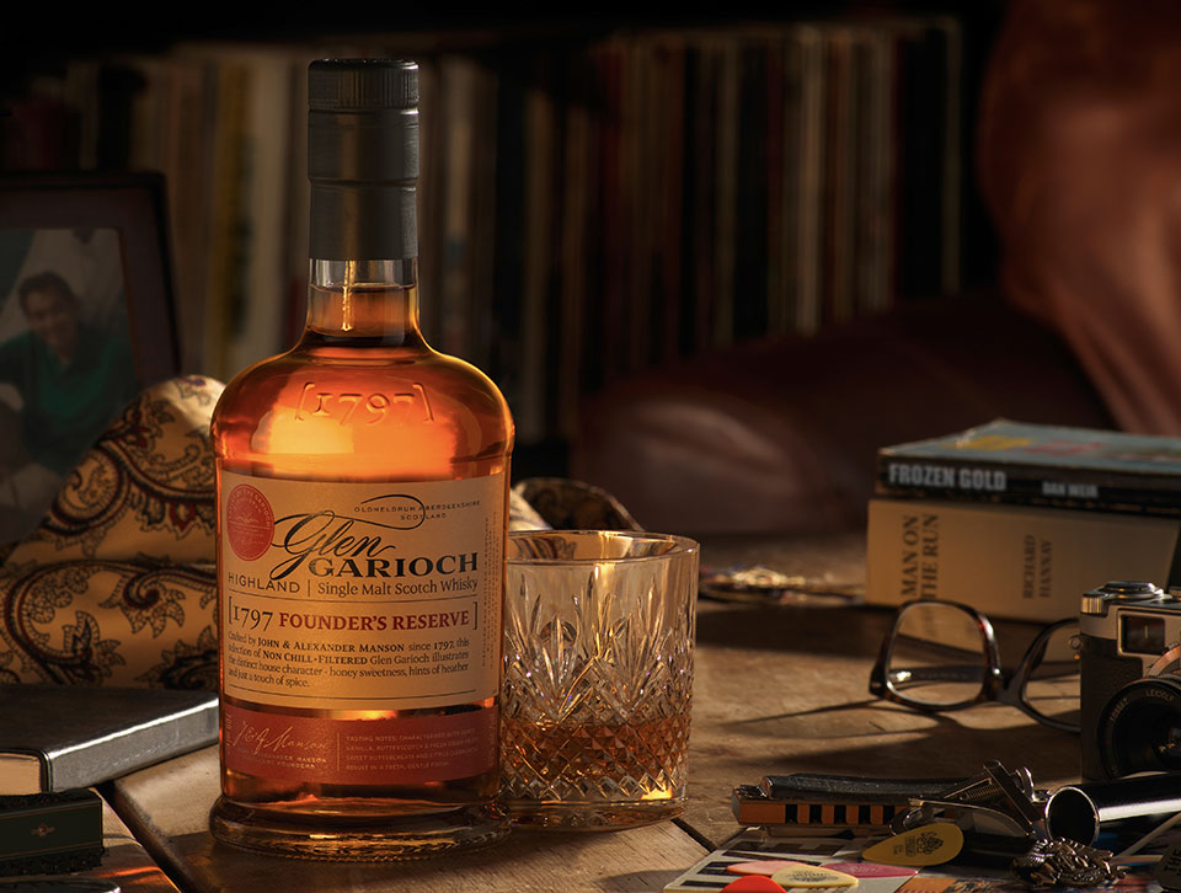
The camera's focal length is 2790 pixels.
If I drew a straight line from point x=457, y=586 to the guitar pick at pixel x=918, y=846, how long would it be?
~174 mm
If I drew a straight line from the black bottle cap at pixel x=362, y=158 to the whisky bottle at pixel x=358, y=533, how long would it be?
~124 mm
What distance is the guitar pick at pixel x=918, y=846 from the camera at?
~917 mm
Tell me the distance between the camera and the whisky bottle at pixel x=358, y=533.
~897 mm
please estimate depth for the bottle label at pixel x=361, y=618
~901 mm
